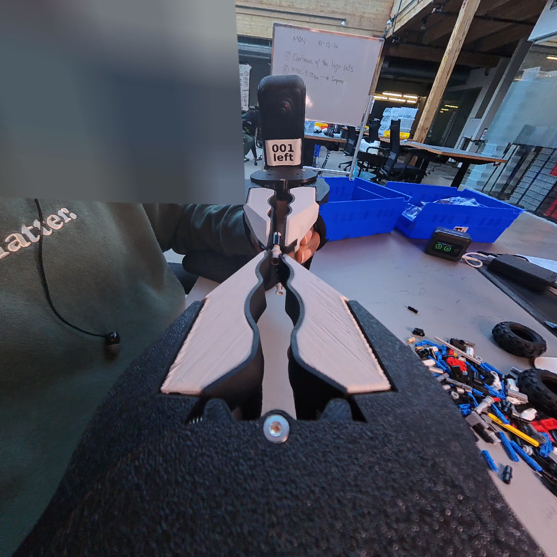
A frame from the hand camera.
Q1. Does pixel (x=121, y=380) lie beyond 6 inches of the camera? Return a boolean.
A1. false

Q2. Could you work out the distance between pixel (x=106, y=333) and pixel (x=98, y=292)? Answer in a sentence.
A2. Going straight from pixel (x=106, y=333) to pixel (x=98, y=292) covers 1.6 inches.

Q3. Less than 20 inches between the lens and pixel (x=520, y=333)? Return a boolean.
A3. true

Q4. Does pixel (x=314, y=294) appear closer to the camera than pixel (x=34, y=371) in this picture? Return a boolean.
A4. true

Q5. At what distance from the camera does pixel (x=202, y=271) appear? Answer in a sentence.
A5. The scene depth at pixel (x=202, y=271) is 15.6 inches.

